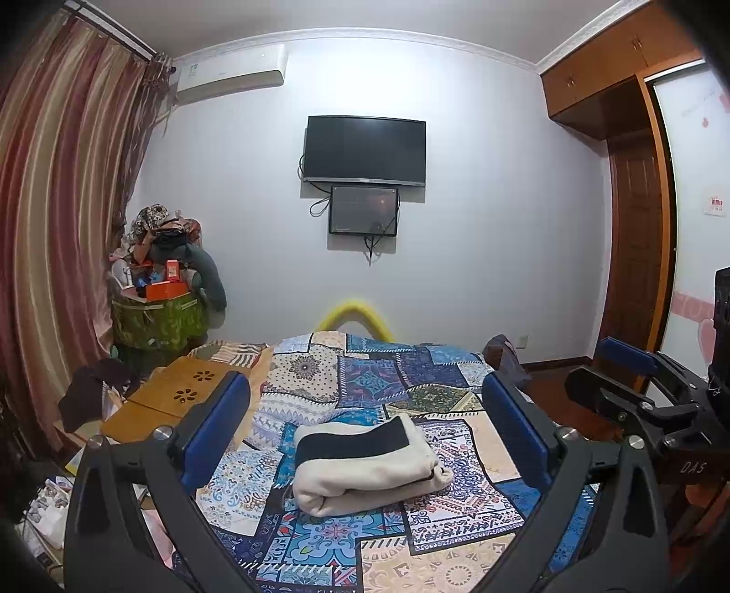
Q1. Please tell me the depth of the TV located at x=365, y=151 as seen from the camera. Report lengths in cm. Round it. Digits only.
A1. 151

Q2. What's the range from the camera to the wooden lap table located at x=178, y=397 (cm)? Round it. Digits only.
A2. 65

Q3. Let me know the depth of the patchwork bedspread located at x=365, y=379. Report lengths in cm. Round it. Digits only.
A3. 82

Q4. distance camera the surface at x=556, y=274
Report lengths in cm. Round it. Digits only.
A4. 178

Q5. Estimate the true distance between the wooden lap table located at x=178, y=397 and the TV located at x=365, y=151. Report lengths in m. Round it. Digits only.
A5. 1.54

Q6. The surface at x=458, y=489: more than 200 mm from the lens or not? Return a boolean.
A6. true

